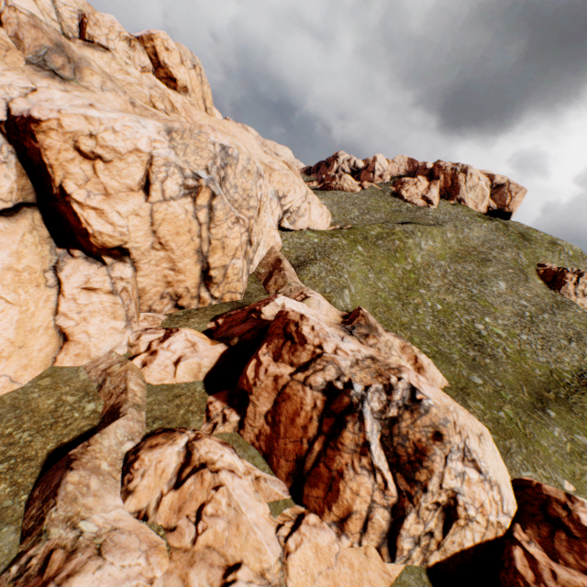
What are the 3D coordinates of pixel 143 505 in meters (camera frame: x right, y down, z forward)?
(-6.57, 9.31, 12.87)

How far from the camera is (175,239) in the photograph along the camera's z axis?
23.4m

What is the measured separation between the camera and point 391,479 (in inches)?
574

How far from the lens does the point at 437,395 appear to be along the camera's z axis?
18.1 m

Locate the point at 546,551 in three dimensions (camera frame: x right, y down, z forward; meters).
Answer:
(11.99, 12.25, 13.92)

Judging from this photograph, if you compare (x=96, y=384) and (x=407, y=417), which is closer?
(x=407, y=417)

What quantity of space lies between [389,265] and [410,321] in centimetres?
1185

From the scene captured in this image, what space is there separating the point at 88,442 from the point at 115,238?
1269 centimetres

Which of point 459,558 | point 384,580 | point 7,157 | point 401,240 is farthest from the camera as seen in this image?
point 401,240

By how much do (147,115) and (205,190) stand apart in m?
10.7

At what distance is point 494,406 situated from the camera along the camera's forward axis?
27.1 m

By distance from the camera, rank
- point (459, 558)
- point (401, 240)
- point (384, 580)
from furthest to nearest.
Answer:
point (401, 240)
point (459, 558)
point (384, 580)

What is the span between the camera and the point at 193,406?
18594 millimetres

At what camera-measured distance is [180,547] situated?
12039mm

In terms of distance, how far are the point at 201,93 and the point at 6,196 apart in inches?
1447

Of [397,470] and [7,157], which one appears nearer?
[397,470]

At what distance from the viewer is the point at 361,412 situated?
15.8 meters

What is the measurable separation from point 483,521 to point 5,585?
64.7 ft

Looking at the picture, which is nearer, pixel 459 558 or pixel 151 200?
pixel 459 558

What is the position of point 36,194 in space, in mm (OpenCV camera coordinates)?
(-16682, -6393, 19031)

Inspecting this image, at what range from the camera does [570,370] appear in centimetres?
3562

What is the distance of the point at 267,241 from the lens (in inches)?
1506

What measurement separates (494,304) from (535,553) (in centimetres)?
4102
